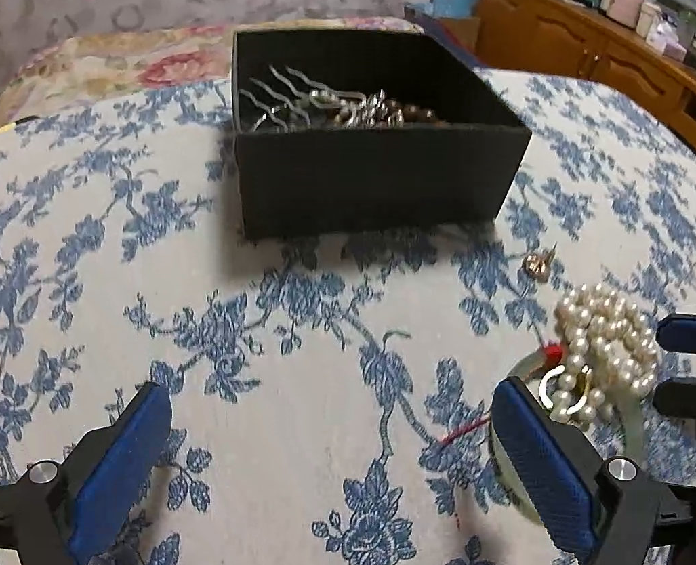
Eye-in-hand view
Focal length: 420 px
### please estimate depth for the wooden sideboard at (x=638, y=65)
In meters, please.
about 1.003 meters

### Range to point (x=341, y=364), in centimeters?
about 15.1 centimeters

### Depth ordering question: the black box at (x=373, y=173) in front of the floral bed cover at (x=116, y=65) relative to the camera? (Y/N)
Y

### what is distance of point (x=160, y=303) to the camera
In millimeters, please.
about 158 millimeters

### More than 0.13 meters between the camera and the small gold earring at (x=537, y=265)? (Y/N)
Y

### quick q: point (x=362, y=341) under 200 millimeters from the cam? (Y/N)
Y

